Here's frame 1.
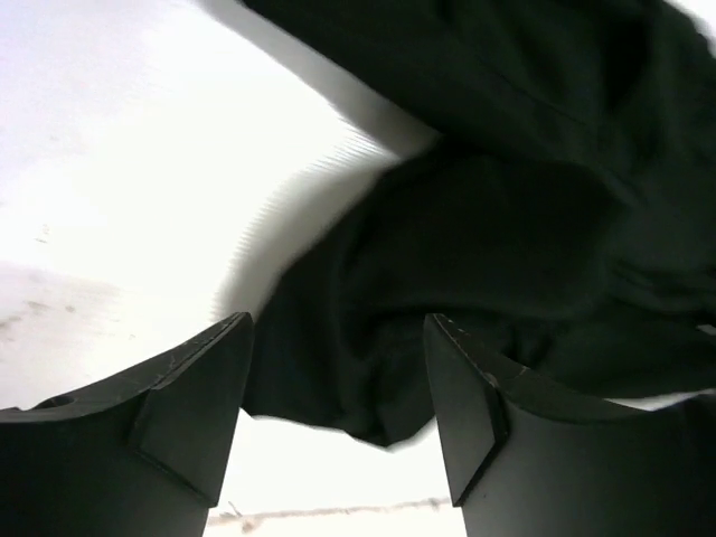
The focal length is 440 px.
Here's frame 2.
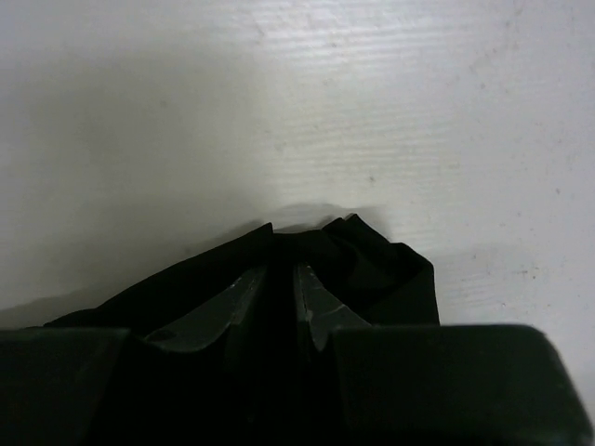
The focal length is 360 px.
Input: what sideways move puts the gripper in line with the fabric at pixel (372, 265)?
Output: right by 3.6 cm
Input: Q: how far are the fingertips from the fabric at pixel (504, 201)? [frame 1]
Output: 14.7 cm
